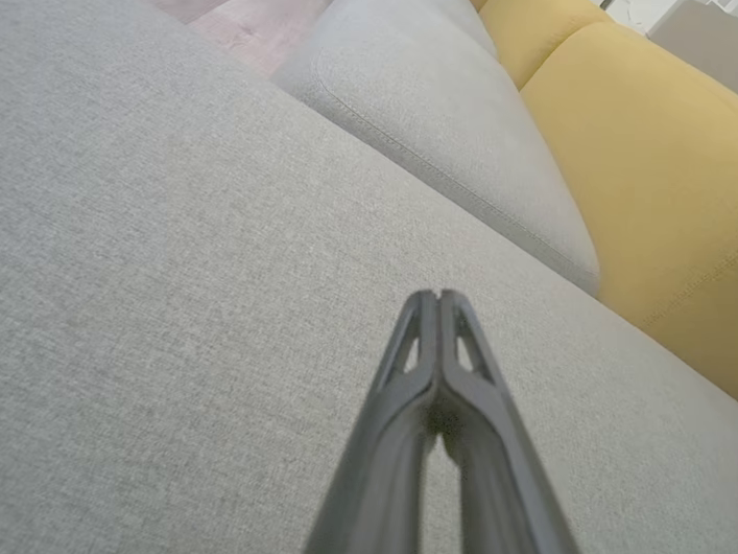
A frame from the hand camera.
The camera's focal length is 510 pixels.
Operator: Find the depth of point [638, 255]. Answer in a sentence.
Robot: The camera is separated from point [638, 255] by 78.2 cm.
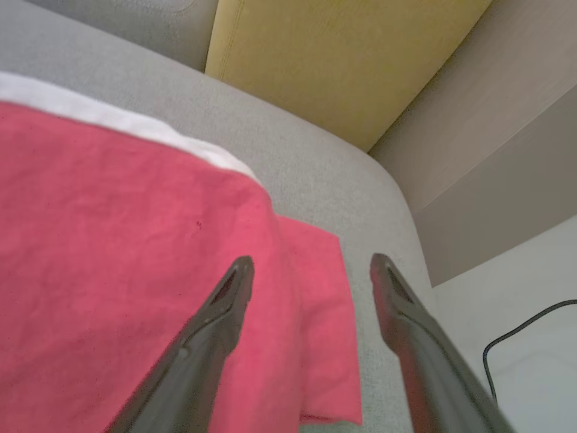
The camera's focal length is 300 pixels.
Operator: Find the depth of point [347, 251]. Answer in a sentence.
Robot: The camera is separated from point [347, 251] by 28.2 cm.
